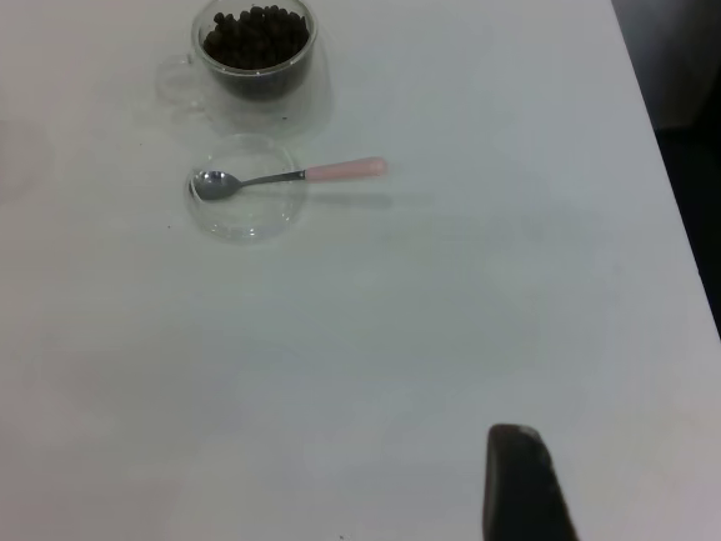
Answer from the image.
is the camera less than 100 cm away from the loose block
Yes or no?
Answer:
I can't tell, because I don't see any loose block.
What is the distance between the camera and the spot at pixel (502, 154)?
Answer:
roughly 57.0 cm
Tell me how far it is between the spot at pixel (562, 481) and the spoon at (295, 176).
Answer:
roughly 28.0 cm
